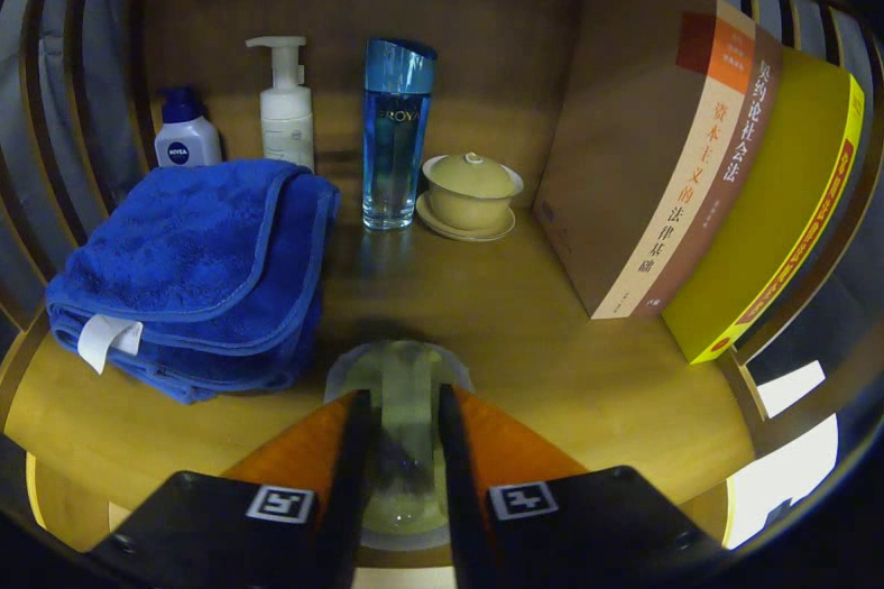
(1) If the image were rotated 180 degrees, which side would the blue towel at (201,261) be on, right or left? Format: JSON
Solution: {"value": "right"}
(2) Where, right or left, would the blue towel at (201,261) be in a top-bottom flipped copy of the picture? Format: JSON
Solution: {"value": "left"}
